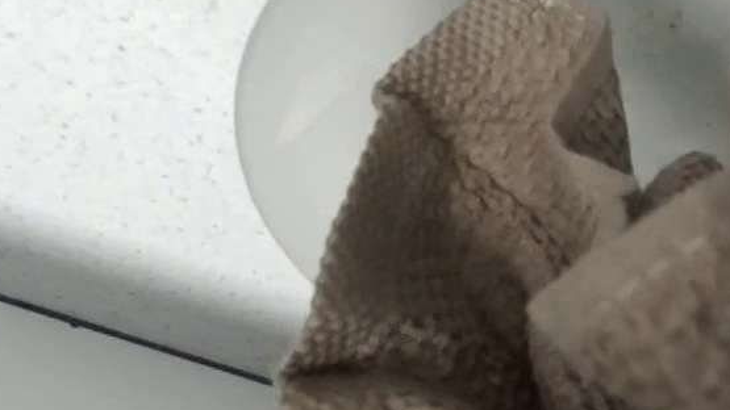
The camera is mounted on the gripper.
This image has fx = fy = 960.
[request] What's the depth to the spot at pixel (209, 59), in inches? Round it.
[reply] 15 inches
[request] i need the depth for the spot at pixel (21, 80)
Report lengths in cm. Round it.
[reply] 41 centimeters
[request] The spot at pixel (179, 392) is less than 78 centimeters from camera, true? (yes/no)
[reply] yes
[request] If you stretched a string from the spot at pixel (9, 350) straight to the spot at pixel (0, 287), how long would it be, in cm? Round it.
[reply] 3 centimeters
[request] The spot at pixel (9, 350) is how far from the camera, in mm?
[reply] 519 millimeters
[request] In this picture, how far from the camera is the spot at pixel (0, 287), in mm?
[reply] 526 millimeters
